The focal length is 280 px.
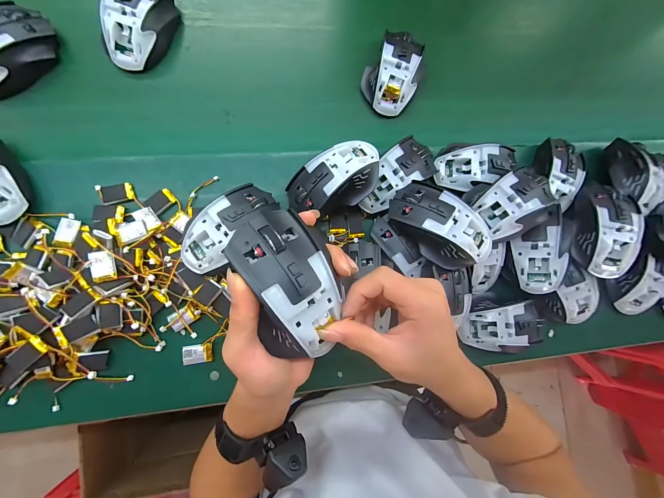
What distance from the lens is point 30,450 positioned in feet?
3.477

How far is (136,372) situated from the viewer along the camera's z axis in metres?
0.327

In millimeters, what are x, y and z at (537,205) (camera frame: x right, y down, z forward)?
(229, -49, 317)

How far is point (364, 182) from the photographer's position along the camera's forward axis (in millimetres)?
320

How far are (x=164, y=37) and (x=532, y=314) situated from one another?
579 mm

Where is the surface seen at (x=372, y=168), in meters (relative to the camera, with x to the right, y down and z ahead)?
(0.046, -0.090, 0.320)

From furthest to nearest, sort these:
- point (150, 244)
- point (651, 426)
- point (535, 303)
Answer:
point (651, 426), point (535, 303), point (150, 244)

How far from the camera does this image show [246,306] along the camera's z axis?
18.3 centimetres

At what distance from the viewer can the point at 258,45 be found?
0.391 metres

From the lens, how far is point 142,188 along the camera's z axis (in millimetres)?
344

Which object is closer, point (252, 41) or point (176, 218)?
point (176, 218)

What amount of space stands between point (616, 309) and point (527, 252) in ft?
0.635

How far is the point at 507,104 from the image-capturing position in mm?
1036

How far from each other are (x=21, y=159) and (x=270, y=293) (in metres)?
0.375

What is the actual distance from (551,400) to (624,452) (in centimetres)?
39.2

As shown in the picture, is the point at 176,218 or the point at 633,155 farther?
the point at 633,155

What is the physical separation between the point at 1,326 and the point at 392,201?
0.427 metres

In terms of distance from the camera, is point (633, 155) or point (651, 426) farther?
point (651, 426)

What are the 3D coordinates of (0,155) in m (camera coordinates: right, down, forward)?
(-0.361, -0.101, 0.310)

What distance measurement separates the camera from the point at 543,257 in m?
0.336

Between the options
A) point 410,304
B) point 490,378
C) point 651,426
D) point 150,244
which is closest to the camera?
point 410,304

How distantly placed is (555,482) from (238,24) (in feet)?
6.999

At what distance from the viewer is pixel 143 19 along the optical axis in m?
0.335
